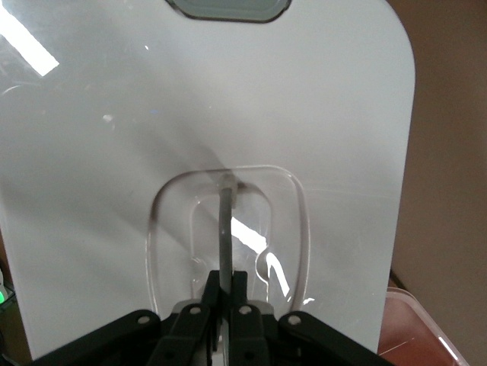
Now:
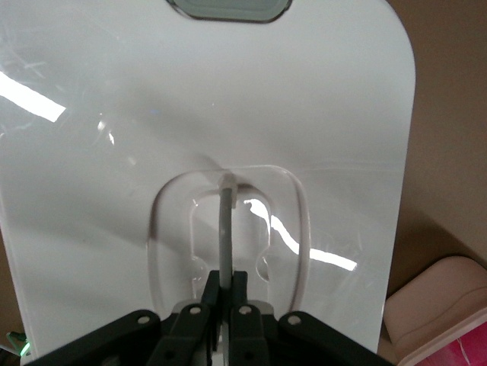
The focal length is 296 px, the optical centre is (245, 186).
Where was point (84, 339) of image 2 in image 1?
on the gripper
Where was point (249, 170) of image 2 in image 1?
moved
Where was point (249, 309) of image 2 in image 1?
on the gripper
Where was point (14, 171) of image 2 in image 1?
out of view
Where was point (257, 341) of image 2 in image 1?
on the gripper
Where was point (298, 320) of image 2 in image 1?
on the gripper
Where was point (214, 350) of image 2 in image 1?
on the gripper
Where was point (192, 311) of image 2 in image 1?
on the gripper
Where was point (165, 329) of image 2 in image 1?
on the gripper
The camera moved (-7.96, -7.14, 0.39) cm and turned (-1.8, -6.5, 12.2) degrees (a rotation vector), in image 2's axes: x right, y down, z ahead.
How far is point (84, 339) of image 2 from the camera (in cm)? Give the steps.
In image 1: it moves with the camera, so can't triangulate
Depth ≈ 9.9 cm
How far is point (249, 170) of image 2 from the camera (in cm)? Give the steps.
In image 1: it moved, so can't triangulate
Depth ≈ 19.3 cm
